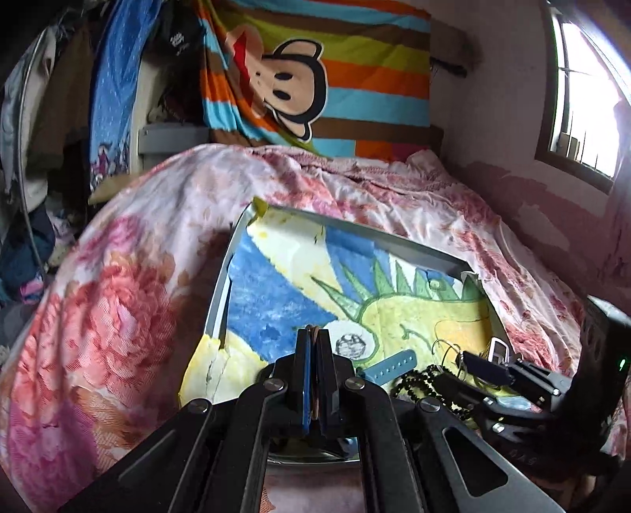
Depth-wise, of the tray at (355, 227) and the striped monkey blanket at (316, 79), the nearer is the tray.
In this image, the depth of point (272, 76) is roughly 101.2 centimetres.
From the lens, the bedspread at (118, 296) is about 18.3 centimetres away.
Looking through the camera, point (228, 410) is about 6.6 centimetres away.
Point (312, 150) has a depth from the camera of 127.3 centimetres.
